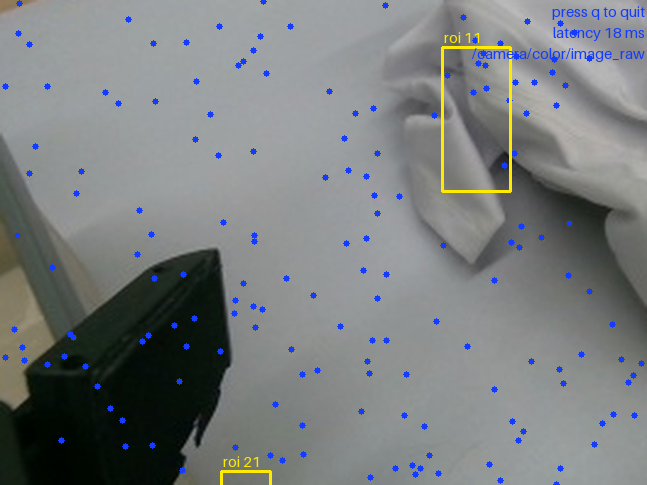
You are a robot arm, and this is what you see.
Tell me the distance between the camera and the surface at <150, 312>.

Approx. 3.0 inches

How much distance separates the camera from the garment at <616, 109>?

Approx. 6.8 inches

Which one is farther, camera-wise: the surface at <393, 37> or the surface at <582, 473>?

The surface at <393, 37>

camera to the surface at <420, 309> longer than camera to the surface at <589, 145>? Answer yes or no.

Yes

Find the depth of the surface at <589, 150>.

Approx. 6.8 inches

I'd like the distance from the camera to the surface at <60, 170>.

Approx. 10.9 inches

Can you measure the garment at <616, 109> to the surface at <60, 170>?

Approx. 9.9 inches

